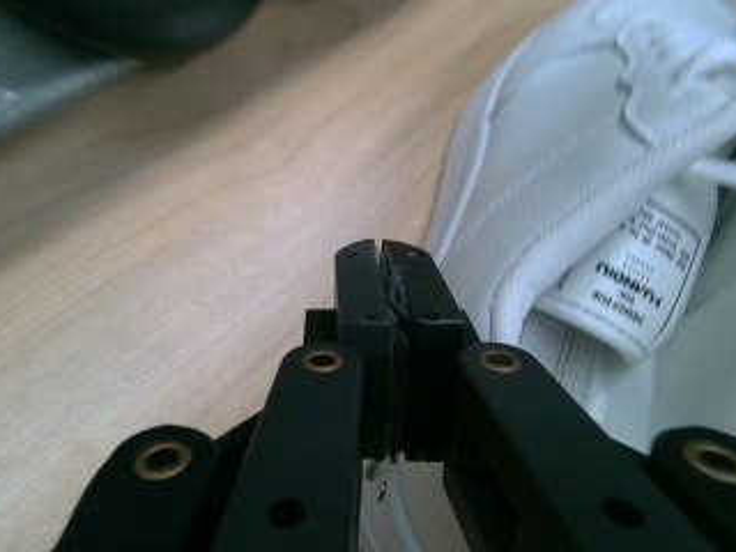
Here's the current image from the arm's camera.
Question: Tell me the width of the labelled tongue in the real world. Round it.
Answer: about 1 inch

